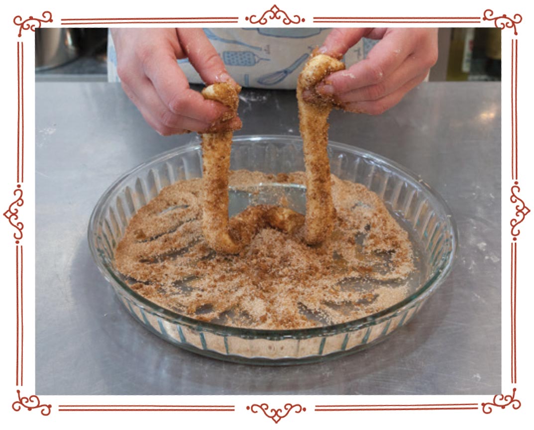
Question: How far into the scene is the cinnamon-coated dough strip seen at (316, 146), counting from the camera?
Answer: 58.5 cm.

